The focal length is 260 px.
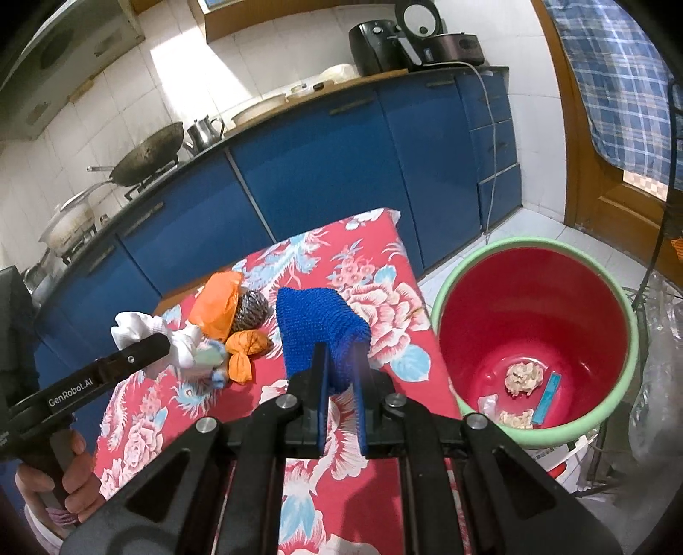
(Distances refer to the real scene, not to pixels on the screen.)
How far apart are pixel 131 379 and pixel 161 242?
15.22 inches

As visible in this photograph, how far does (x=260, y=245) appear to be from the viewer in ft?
2.36

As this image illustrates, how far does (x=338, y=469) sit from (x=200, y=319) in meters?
0.27

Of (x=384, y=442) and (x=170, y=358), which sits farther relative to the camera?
(x=170, y=358)

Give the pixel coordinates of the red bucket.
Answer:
(615, 299)

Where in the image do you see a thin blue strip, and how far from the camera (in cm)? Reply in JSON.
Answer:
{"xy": [549, 397], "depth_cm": 28.0}

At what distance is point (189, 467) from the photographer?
0.04 m

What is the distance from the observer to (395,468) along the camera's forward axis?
14.7 cm

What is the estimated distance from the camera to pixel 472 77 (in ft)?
2.31

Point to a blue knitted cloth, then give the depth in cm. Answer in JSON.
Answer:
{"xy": [318, 331], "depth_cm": 13.0}

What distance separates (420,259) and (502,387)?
69.8 centimetres

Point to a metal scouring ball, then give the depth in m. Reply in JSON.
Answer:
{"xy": [252, 308], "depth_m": 0.313}

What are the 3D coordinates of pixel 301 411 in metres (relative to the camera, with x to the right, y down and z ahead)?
(-0.012, 0.041, 0.076)

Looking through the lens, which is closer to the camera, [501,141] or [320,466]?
[320,466]

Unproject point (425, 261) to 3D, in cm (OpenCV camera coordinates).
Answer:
(34.7, -9.0, 102.6)

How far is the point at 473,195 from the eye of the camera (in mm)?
979

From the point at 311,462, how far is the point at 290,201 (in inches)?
25.79

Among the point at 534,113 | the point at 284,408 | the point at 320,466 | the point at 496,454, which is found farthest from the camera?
the point at 534,113

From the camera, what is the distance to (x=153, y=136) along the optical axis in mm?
546

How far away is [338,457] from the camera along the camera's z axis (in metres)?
0.17

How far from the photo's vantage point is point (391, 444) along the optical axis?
6.2 cm
